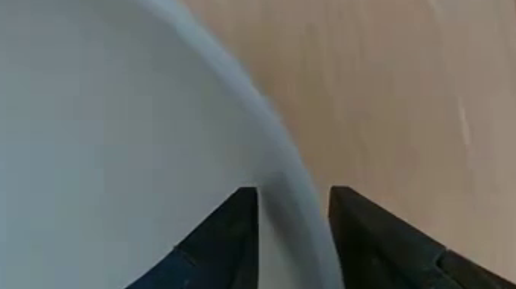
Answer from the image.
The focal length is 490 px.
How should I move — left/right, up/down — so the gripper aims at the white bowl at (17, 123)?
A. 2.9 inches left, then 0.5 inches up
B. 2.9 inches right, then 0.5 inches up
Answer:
A
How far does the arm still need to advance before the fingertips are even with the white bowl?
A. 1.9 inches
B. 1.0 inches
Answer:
B
